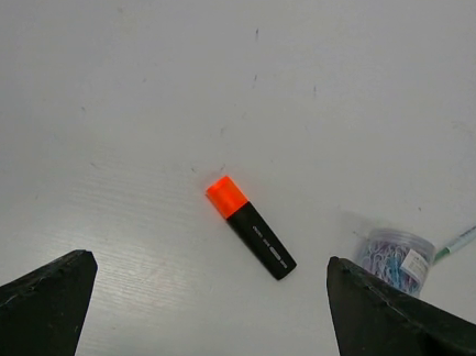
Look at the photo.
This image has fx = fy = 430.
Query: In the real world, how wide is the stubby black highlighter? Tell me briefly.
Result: 0.025 meters wide.
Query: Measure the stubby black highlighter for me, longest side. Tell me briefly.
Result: That's around 0.101 meters.
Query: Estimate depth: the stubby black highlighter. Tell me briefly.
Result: That's 0.384 meters.
